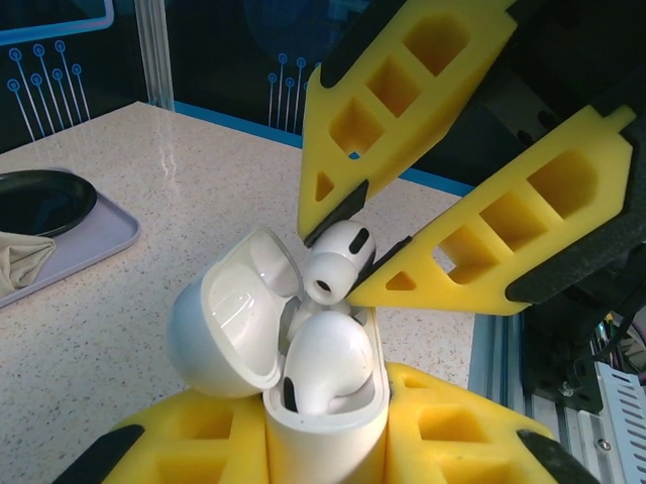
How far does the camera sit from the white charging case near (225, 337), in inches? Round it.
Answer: 2in
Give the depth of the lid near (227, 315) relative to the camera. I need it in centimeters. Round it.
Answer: 6cm
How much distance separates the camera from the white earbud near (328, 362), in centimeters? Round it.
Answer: 6cm
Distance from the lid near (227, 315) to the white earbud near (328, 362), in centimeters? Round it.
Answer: 2cm
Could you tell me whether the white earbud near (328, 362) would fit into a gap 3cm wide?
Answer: Yes
